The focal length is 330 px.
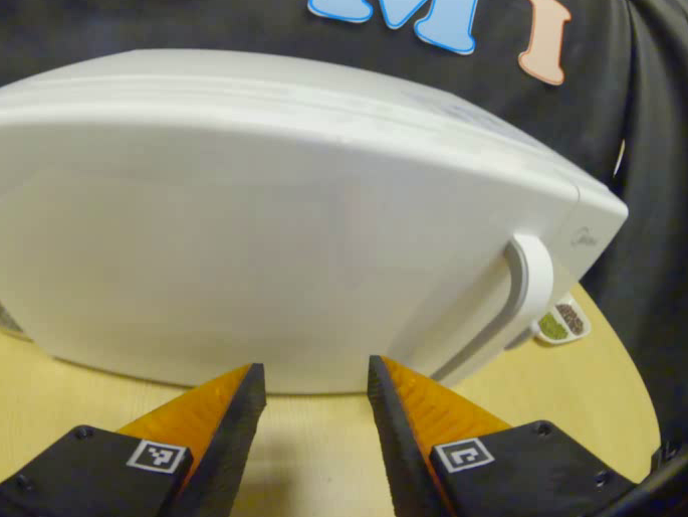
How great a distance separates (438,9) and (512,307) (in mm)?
655

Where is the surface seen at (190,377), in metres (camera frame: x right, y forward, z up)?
(-0.121, 0.222, -0.113)

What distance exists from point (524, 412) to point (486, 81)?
719mm

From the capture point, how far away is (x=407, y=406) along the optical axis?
0.107 meters

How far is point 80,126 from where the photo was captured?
7.6 centimetres

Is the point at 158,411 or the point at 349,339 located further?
the point at 349,339

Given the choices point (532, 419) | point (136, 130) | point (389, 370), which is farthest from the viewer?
point (532, 419)

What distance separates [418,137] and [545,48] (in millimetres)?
823

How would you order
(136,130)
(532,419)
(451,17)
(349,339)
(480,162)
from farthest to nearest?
1. (451,17)
2. (532,419)
3. (349,339)
4. (480,162)
5. (136,130)

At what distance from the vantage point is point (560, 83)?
0.577 meters

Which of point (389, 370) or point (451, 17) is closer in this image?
point (389, 370)

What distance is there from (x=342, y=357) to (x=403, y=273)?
9.6 cm

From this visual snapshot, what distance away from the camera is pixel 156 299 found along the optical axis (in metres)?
0.148

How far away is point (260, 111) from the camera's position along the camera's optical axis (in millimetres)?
95

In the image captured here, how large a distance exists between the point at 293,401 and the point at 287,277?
0.197 metres

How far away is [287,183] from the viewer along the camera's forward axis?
11.0cm

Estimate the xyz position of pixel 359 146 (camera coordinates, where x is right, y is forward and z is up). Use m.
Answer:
(0.006, 0.104, 0.043)

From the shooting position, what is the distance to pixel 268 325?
17.4 cm

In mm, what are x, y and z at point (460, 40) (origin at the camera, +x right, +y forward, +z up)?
(262, 492, 506)

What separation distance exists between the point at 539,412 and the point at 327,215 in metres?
0.418

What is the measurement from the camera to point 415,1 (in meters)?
0.411

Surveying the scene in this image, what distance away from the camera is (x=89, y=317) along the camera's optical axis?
0.156 meters

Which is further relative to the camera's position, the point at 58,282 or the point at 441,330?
the point at 441,330
